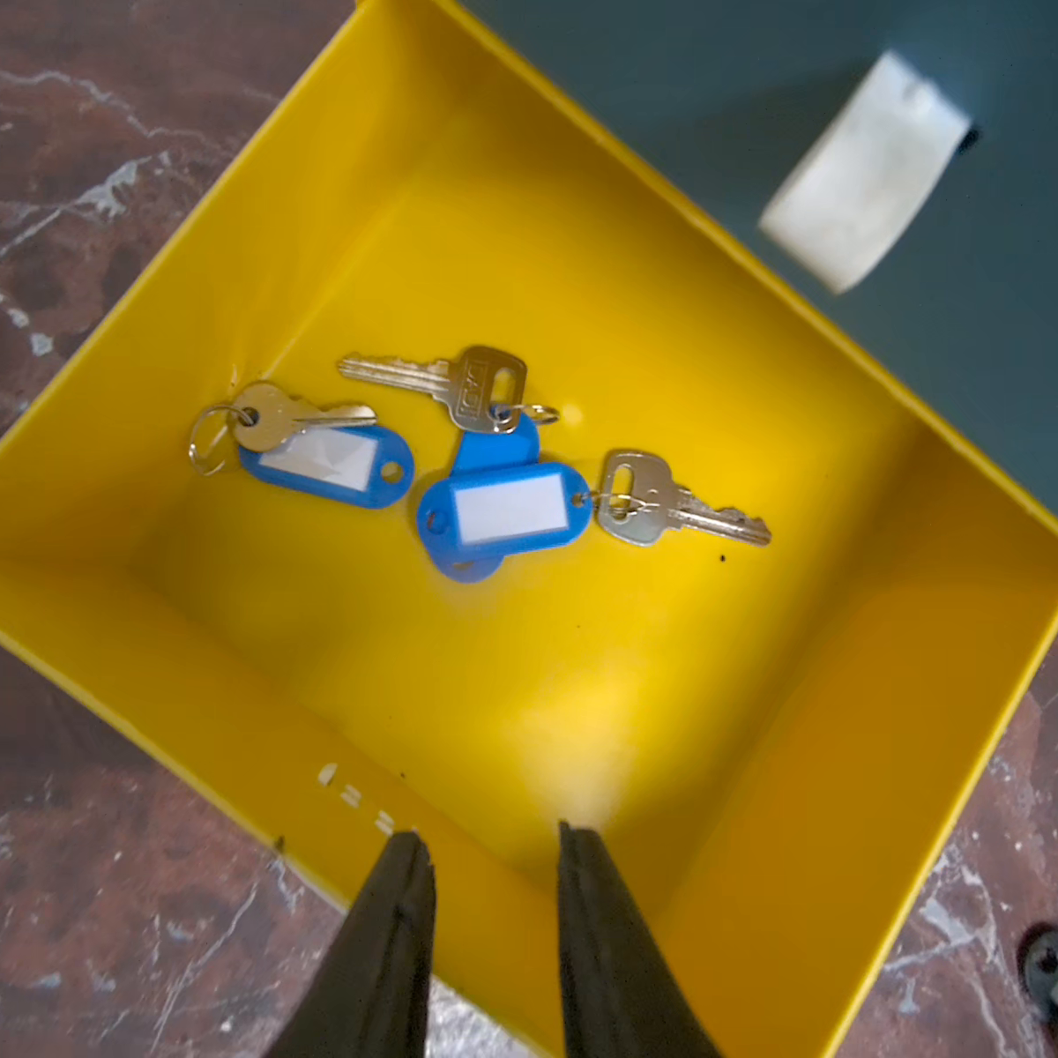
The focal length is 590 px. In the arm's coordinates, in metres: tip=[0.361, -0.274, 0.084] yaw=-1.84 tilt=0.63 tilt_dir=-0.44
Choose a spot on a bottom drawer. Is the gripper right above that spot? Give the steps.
Bottom drawer: at (566, 687)
Where the gripper would land: (461, 761)
Gap right in the image: about 0.030 m
Gap up in the image: about 0.019 m
Image right, in the arm's axes = (cos(yaw), sin(yaw)) = (cos(-1.84), sin(-1.84)) = (-0.266, -0.964)
Image up, in the arm's axes = (-sin(yaw), cos(yaw)) = (0.964, -0.266)
Move = gap right * image right + gap up * image up = 0.030 * (-0.266, -0.964) + 0.019 * (0.964, -0.266) = (0.010, -0.034) m
Goal = tip + move = (0.361, -0.274) + (0.010, -0.034) = (0.371, -0.308) m
Length of the move = sqrt(0.010^2 + (-0.034)^2) = 0.035 m
Lined up (within 0.02 m)? 0.035 >= 0.02, so no
